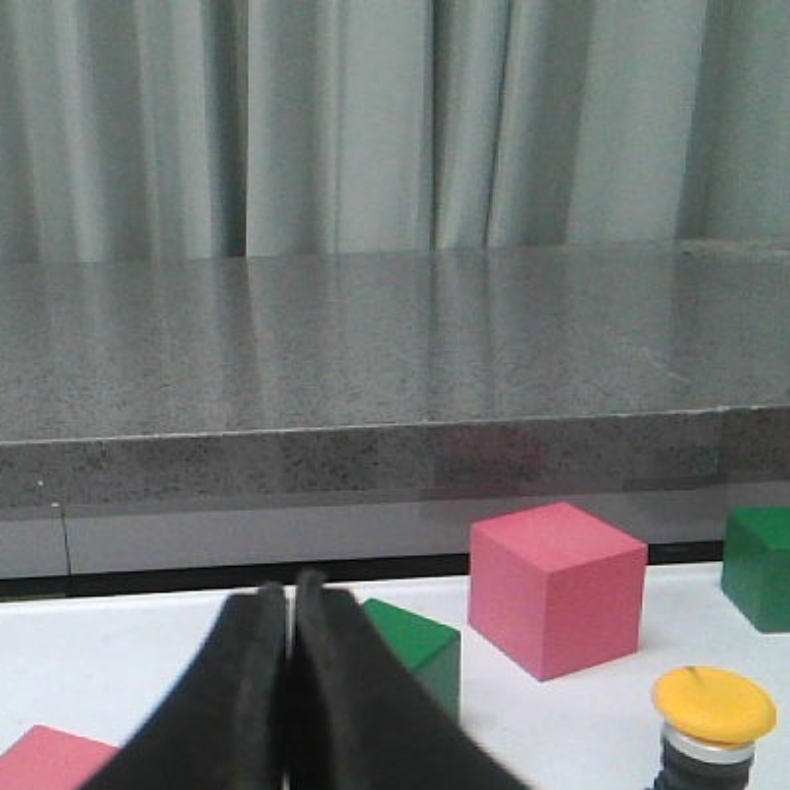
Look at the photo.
What's the distance from my viewpoint to the pink cube near column 554, row 572, in m? Number only. -> 0.442
is the pink cube near column 554, row 572 over 0.05 m wide
True or false? -> true
